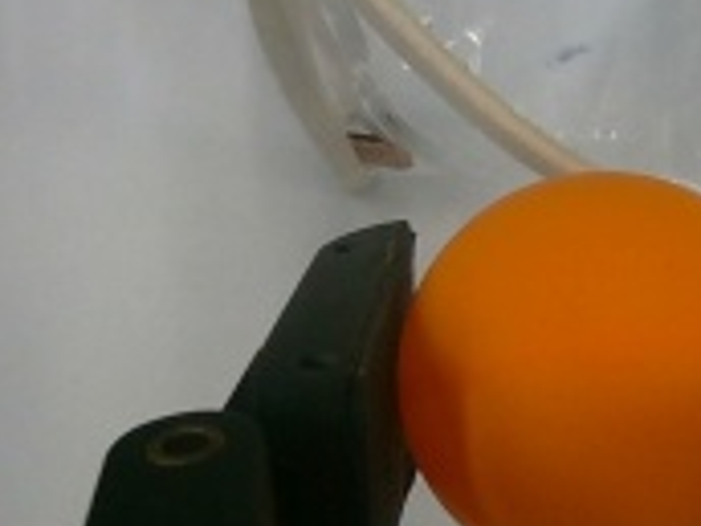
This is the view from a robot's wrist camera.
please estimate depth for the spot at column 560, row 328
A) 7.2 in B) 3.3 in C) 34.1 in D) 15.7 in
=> B)
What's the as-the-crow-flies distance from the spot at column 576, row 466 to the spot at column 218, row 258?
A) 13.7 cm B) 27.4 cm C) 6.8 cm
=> B)
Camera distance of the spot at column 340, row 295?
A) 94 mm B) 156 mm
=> A)
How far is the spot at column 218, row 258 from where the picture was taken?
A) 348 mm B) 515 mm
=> A)
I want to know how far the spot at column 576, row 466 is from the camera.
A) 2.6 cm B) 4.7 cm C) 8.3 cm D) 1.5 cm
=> C)
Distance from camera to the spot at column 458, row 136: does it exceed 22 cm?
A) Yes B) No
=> A)
